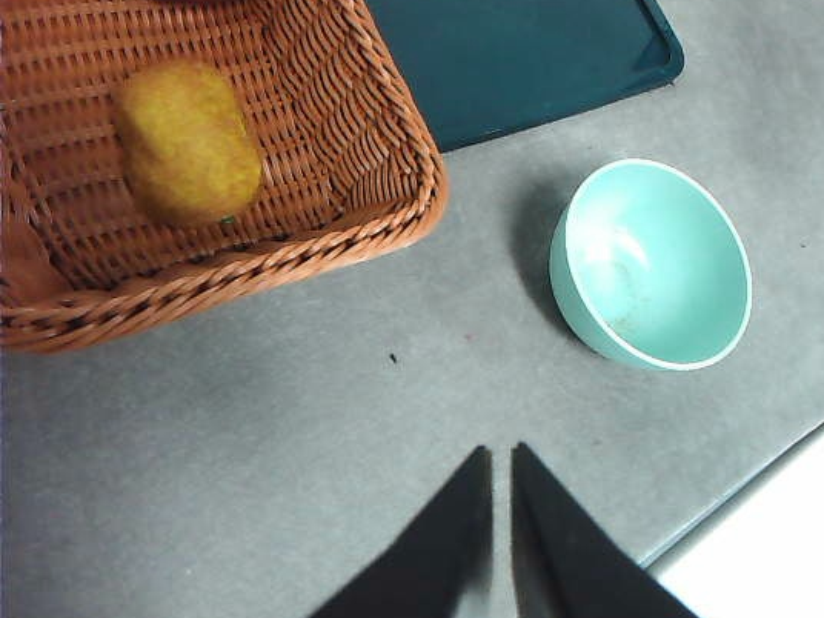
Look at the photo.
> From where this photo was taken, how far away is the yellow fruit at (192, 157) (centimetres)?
Close to 28.1cm.
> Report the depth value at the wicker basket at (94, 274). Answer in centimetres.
Looks like 29.7cm.
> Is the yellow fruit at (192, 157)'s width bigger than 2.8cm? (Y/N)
Y
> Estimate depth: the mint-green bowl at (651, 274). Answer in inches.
Close to 17.2in.
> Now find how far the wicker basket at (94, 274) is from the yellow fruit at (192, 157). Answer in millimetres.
Best guess: 69mm.
